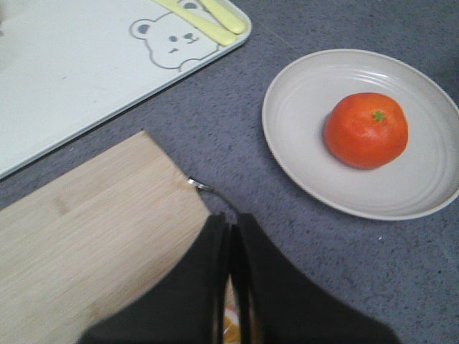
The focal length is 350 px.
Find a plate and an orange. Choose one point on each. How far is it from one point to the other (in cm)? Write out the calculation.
Plate: at (417, 184), depth ~ 33.9 cm
Orange: at (366, 129), depth ~ 30.4 cm
Gap across the image ~ 8.0 cm
Depth gap = 33.9 - 30.4 = 3.5 cm
Total distance = sqrt(gap across the image**2 + depth gap**2) = sqrt(8.0**2 + 3.5**2) = 8.7 cm
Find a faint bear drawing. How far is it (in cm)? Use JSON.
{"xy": [174, 42], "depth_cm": 41.6}
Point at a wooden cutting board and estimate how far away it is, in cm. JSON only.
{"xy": [90, 240], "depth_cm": 28.1}
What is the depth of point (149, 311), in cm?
6.6
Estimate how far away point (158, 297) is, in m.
0.071
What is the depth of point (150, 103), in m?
0.373
